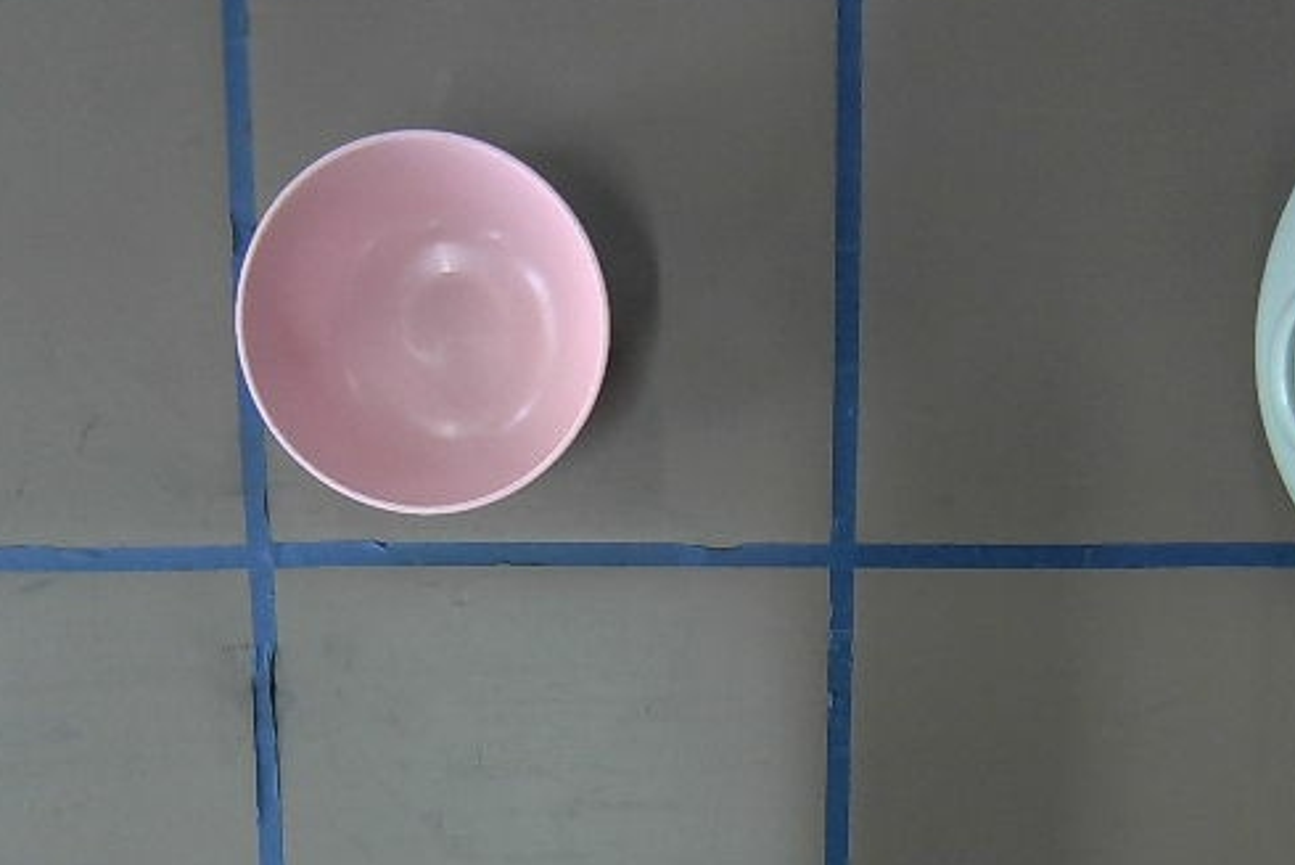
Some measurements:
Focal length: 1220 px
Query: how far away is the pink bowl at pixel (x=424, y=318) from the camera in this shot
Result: 48.1 cm
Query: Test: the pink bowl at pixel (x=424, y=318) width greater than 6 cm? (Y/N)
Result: Y
